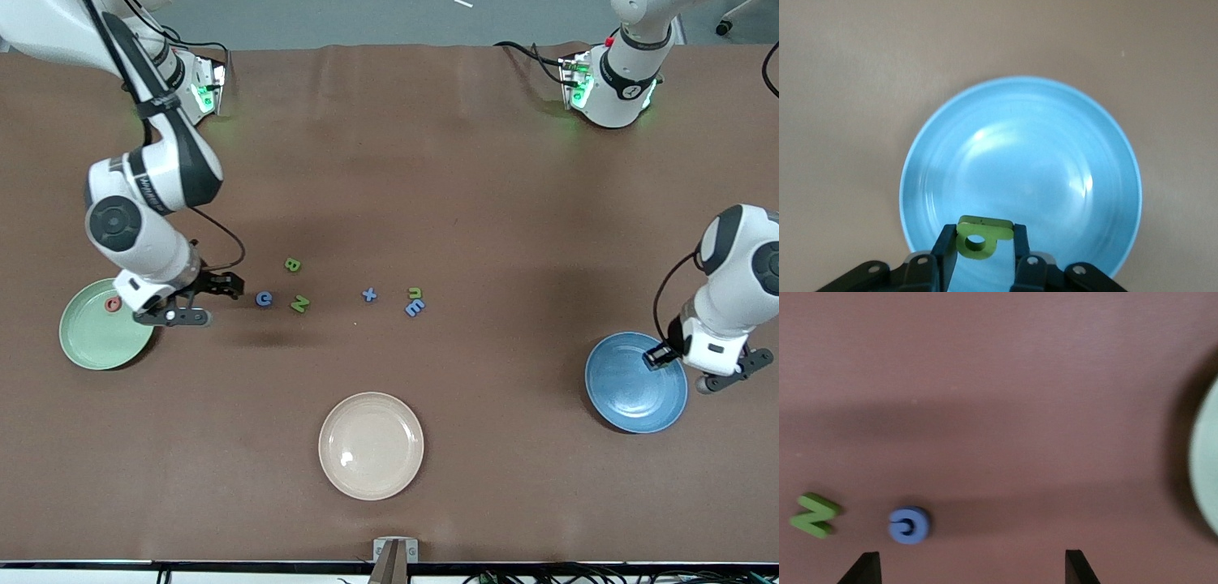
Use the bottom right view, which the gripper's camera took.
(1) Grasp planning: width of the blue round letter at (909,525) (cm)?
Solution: 3.3 centimeters
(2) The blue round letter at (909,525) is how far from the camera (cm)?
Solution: 26.0 centimeters
